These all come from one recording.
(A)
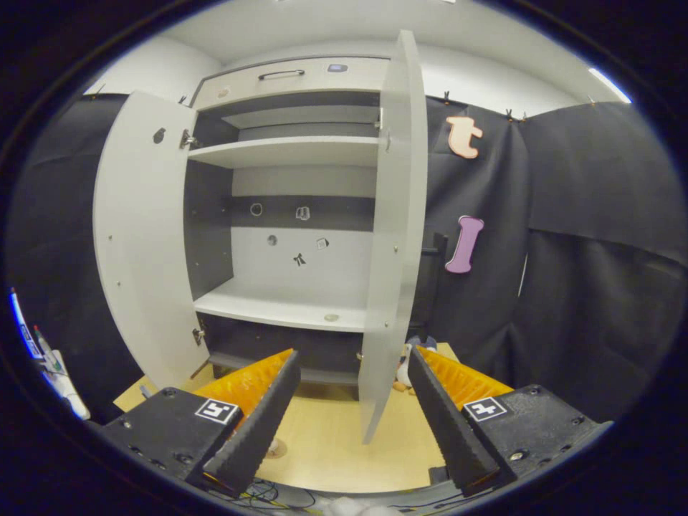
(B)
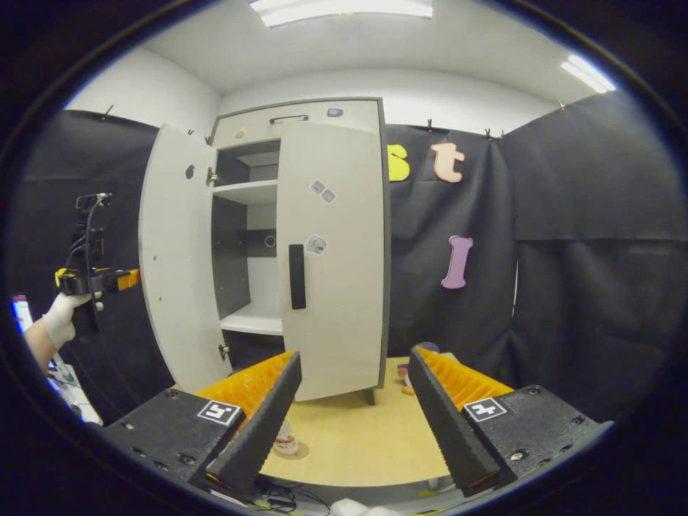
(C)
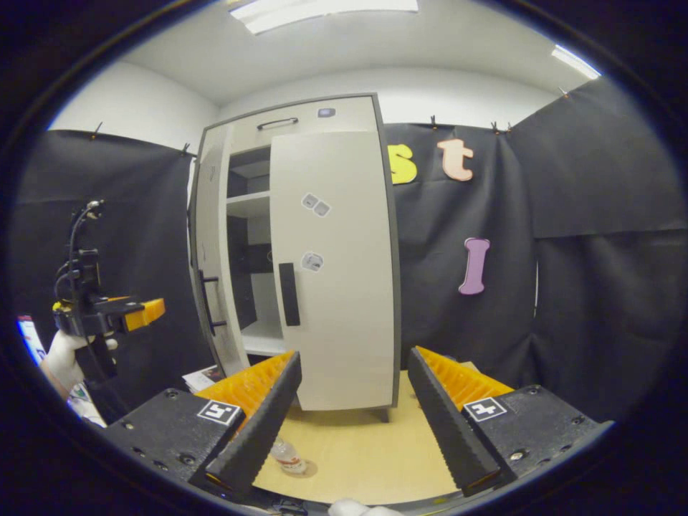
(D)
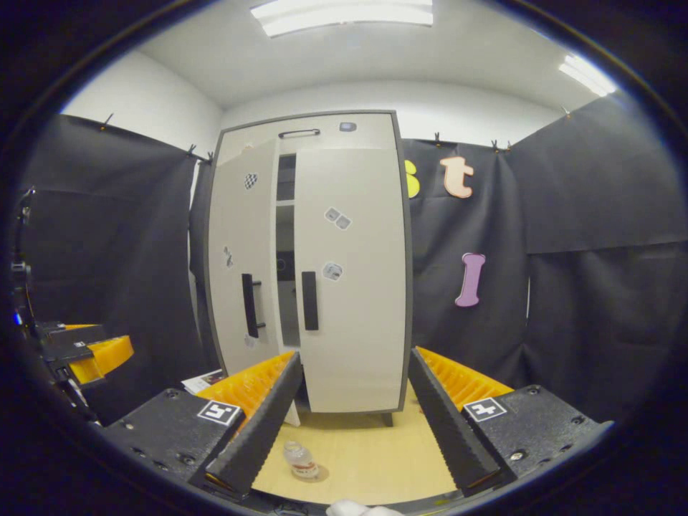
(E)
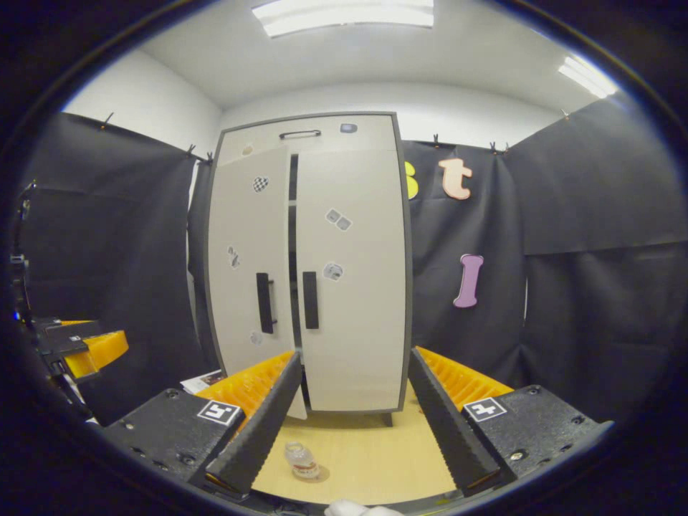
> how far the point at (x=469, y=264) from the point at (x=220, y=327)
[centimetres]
106.8 cm.
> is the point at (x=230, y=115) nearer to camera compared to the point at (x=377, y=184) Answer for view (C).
Nope.
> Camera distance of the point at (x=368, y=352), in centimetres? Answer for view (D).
47.1 cm.
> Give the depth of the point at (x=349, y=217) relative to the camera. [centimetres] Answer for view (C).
44.1 cm.
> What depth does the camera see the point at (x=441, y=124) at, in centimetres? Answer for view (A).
84.9 cm.
